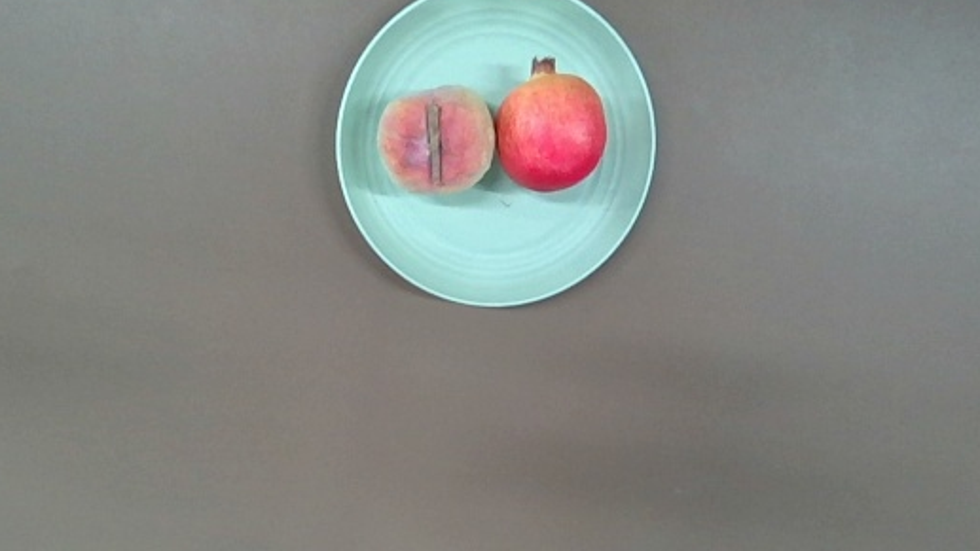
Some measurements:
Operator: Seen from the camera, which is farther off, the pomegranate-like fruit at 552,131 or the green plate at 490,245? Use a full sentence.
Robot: For the pomegranate-like fruit at 552,131 versus the green plate at 490,245, the deeper object is the green plate.
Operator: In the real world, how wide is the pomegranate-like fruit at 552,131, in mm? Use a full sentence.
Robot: To grasp the pomegranate-like fruit at 552,131, the gripper must open about 73 millimeters.
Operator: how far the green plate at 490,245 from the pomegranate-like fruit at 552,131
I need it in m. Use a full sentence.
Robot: A string stretched from the green plate at 490,245 to the pomegranate-like fruit at 552,131 would measure 0.111 meters.
